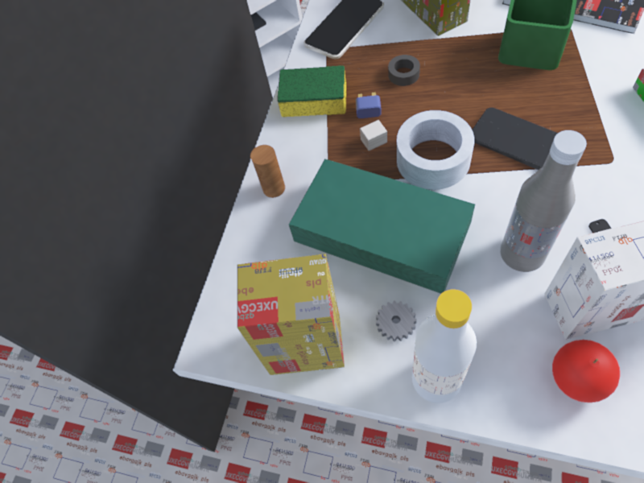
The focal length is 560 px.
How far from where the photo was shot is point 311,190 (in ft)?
2.550

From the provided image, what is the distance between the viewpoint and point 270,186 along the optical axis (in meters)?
0.813

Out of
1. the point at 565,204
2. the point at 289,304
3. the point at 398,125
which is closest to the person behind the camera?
the point at 289,304

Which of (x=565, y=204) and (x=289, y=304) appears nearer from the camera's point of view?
(x=289, y=304)

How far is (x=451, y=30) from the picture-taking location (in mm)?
968

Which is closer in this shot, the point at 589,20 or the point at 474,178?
the point at 474,178

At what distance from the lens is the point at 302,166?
862 millimetres

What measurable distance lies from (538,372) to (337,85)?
1.677 feet

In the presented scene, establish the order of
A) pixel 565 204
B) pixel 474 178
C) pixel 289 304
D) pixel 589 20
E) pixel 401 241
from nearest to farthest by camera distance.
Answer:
pixel 289 304, pixel 565 204, pixel 401 241, pixel 474 178, pixel 589 20

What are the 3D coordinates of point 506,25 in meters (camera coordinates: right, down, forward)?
(0.284, -0.333, 0.858)

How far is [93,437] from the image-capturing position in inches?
64.67

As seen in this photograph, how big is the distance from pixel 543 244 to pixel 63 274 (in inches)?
26.34

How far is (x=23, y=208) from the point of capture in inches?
28.66

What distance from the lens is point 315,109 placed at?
89.4 centimetres

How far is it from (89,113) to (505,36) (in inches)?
25.50

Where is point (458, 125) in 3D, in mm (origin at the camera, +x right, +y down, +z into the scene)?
(197, -168, 805)

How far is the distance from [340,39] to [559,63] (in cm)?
36.2

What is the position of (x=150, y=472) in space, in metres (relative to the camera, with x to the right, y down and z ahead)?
(-0.486, 0.654, 1.576)

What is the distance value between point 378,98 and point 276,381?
1.522 feet

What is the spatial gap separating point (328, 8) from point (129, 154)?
17.75 inches

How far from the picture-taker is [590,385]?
1.976 ft

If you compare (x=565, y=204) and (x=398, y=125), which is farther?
(x=398, y=125)

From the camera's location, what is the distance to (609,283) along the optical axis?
560 millimetres
